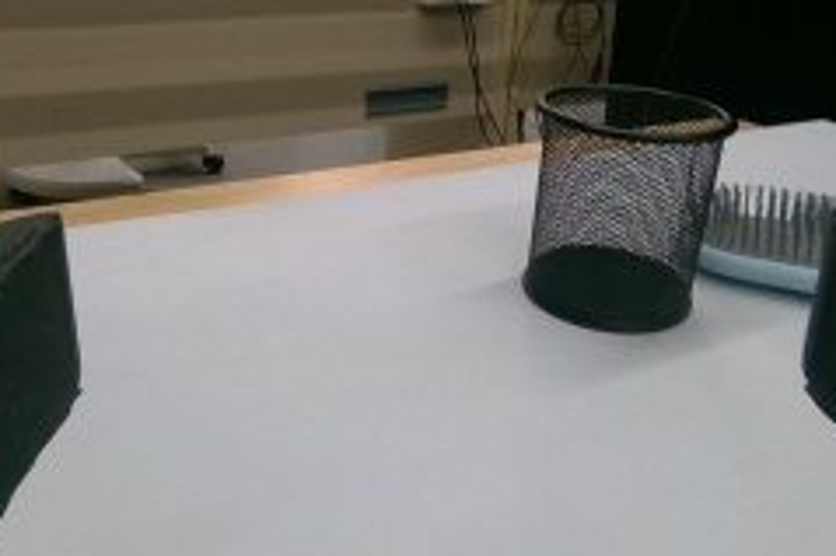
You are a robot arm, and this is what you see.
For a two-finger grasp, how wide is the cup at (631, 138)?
2.9 inches

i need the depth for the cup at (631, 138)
12.5 inches

